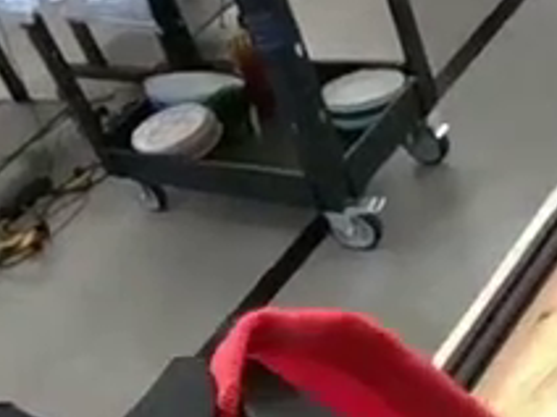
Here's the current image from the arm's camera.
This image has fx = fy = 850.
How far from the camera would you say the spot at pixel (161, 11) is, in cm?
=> Estimated at 189.5 cm.
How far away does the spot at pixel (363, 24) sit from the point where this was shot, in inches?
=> It's 128.3 in away.
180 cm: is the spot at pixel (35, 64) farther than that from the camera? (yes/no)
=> Yes.
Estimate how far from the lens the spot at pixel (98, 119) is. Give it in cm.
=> It's 267.2 cm away.
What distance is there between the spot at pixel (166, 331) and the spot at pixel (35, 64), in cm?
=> 176.5 cm
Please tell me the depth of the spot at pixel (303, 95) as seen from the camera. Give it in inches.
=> Estimated at 76.7 in.
